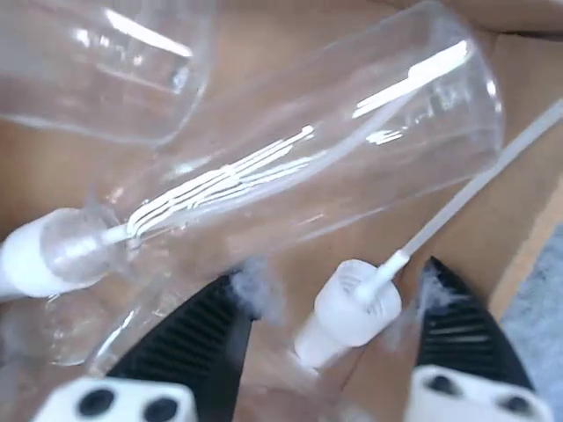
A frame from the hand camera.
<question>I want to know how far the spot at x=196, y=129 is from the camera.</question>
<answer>0.121 m</answer>
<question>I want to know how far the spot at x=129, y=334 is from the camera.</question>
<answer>0.144 m</answer>
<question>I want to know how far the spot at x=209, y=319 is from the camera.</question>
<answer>0.102 m</answer>
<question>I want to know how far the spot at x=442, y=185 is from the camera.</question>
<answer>0.126 m</answer>
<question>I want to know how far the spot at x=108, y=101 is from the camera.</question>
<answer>0.113 m</answer>
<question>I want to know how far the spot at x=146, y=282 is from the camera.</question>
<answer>0.138 m</answer>
